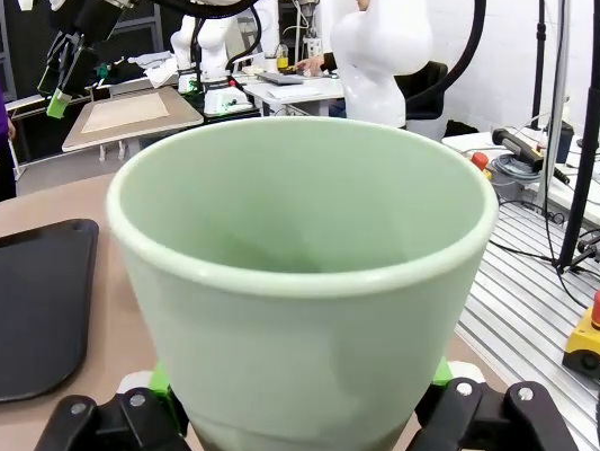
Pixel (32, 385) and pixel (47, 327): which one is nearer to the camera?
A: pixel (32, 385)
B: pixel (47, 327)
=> A
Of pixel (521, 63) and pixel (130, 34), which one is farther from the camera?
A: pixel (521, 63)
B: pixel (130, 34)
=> B
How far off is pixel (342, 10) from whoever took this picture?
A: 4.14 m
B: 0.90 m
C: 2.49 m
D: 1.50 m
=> A
